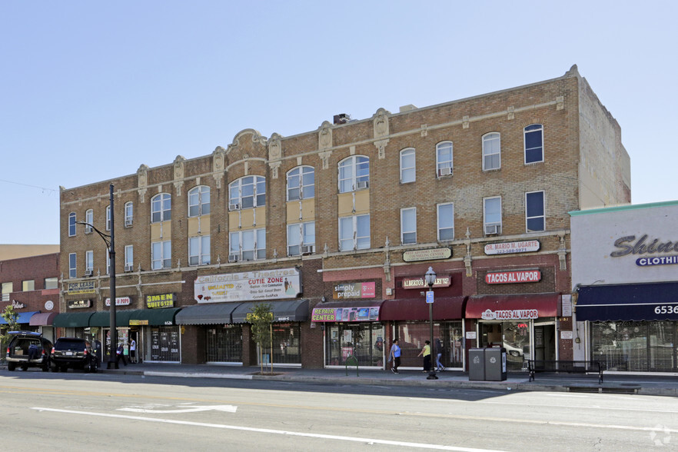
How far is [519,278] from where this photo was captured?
29.4 metres

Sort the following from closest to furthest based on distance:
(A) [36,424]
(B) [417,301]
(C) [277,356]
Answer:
(A) [36,424] < (B) [417,301] < (C) [277,356]

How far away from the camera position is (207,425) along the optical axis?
1335 centimetres

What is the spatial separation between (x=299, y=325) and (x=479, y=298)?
10782 millimetres

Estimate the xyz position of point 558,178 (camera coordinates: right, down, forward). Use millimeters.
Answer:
(9088, -1958, 29234)

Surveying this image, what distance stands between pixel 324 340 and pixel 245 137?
1257cm

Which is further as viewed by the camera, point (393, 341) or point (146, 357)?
point (146, 357)

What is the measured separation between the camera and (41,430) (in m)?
13.4

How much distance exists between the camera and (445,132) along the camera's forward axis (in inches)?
1282

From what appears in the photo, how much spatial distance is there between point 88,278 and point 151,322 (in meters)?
8.37

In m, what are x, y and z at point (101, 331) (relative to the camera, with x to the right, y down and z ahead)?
(-15.90, 7.06, 47.19)

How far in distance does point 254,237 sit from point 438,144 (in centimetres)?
1213

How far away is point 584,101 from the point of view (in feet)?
99.7

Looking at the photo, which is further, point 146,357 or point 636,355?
point 146,357

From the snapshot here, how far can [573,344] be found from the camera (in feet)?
92.2

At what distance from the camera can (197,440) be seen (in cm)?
1168

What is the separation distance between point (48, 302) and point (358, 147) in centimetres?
2847

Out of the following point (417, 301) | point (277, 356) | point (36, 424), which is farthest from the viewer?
point (277, 356)

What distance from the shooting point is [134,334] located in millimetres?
45281

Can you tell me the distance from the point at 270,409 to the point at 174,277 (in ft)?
91.3

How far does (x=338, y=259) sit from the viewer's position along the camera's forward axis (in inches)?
1391

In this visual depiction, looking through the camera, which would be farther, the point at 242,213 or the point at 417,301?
the point at 242,213

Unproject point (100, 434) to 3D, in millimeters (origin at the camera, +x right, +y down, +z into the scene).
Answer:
(-4244, 3711, 12555)
